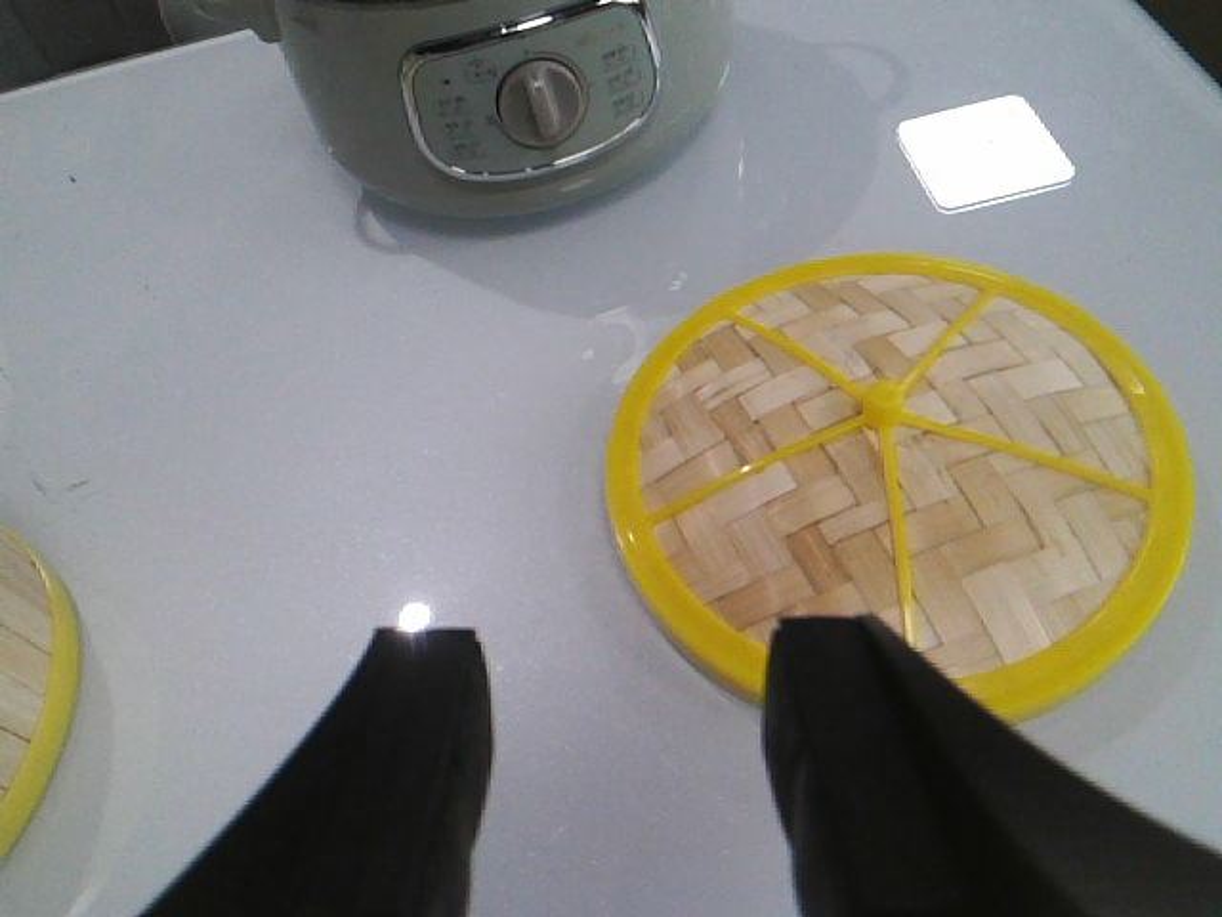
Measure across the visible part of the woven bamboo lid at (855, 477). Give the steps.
Real size ~ 21.6 cm
Edges: (609, 458), (1189, 504)
Apparent size = sqrt((1189 - 609)**2 + (504 - 458)**2) = 582 px
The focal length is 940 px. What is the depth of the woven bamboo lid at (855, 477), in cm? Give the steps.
Distance = focal length * real size / apparent size = 940 * 21.6 / 582 = 34.9 cm
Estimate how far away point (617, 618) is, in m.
0.372
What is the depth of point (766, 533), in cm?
34.9
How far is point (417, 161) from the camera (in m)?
0.465
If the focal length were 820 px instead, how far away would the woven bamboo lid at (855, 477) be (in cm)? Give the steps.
Distance = focal length * real size / apparent size = 820 * 21.6 / 582 = 30.4 cm
